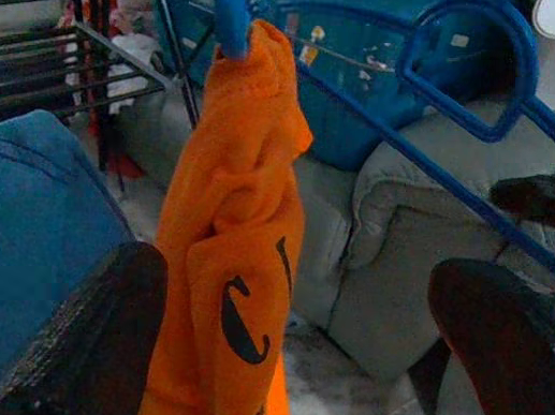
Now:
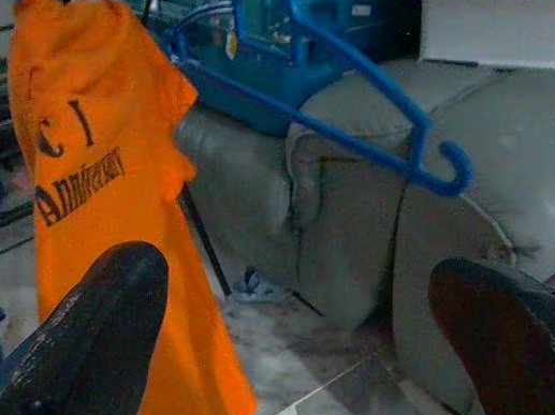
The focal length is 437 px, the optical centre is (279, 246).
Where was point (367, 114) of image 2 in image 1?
[473, 169]
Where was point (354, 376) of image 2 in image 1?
out of view
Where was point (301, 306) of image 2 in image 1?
[326, 344]
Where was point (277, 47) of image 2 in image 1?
[366, 72]
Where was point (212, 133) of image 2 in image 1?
hidden
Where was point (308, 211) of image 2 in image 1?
[365, 255]
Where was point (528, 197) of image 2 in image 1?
out of view
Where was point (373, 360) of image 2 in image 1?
out of view
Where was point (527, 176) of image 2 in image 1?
out of view
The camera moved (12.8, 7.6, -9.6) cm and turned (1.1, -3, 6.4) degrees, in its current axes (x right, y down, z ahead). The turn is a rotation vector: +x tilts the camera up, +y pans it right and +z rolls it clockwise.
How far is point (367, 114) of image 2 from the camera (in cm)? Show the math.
In image 1: (473, 169)
Lens distortion: small
With the camera's turn undone = (473, 169) rotated by (-1.1, 3, -6.4) degrees = (491, 153)
Disparity in x = 491 - 367 = 124 px
Pixels from centre = 491 - 279 = 212 px
Depth = (focal length * move right - pixels from centre * move ahead) / disparity = (437 * 12.8 - 212 * (-9.6)) / 124 = (5593.6 - (-2035.2)) / 124 = 7628.8 / 124 = 61.5 cm
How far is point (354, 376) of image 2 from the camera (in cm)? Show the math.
In image 1: out of view, so can't triangulate
Estimated depth: about 92.4 cm
